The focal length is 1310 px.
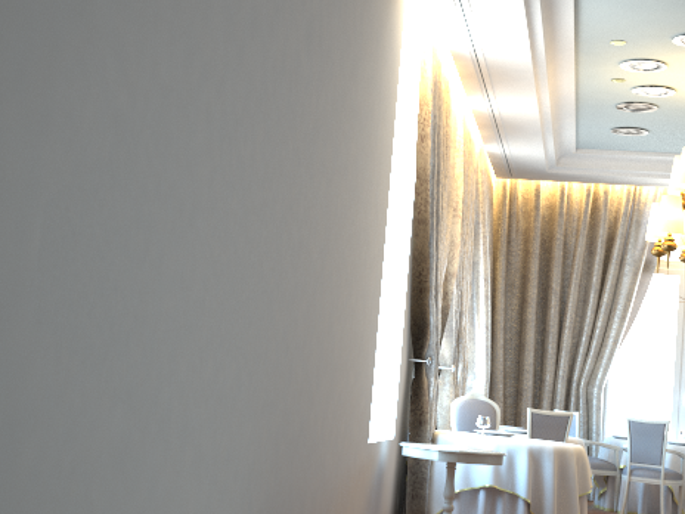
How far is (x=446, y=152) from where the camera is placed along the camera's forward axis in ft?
39.1

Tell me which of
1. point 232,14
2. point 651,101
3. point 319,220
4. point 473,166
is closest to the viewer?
point 232,14

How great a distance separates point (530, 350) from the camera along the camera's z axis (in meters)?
17.1

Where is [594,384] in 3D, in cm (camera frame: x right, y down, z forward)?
(318, 162, 1681)

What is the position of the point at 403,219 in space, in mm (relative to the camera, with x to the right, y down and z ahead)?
(517, -321, 11139)

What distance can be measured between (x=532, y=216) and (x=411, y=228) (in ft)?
21.4

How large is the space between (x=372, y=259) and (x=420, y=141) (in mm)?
2150

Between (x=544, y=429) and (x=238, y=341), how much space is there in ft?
25.6

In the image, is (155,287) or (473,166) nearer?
(155,287)

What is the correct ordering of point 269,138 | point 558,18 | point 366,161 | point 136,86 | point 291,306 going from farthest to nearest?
1. point 558,18
2. point 366,161
3. point 291,306
4. point 269,138
5. point 136,86

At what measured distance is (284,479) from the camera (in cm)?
688

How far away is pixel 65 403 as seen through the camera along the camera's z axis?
3847 millimetres

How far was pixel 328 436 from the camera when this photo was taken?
8027 millimetres

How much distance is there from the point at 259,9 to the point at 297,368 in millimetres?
2128

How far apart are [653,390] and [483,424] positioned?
12390 mm

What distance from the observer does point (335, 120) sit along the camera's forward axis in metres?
7.58

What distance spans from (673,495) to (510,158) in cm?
433

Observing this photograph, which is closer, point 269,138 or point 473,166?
point 269,138

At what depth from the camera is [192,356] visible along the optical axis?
509 centimetres

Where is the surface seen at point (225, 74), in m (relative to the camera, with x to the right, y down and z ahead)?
(-0.47, -0.74, 5.26)

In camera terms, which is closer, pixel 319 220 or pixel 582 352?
pixel 319 220

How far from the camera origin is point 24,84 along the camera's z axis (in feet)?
11.2

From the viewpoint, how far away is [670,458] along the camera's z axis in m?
15.1
